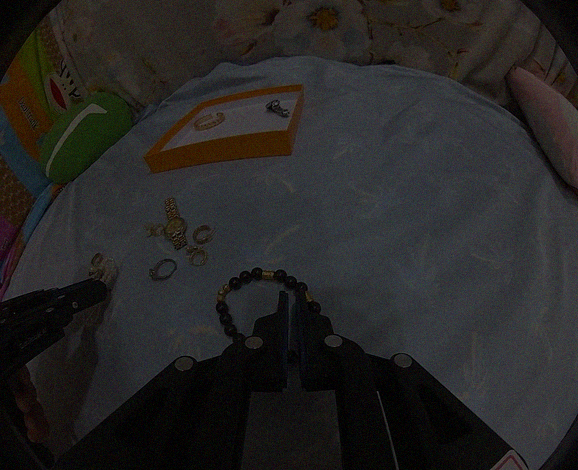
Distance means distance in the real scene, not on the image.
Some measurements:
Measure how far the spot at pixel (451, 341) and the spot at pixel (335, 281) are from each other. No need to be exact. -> 9 centimetres.
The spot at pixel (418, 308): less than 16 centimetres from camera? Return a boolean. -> True
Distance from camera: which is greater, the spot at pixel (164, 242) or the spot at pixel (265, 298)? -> The spot at pixel (164, 242).
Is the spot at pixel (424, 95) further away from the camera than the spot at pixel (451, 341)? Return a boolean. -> True
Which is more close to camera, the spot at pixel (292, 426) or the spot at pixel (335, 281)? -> The spot at pixel (292, 426).
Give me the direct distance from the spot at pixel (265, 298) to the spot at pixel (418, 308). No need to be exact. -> 10 centimetres.
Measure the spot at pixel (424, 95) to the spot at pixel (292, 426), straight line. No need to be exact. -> 46 centimetres.
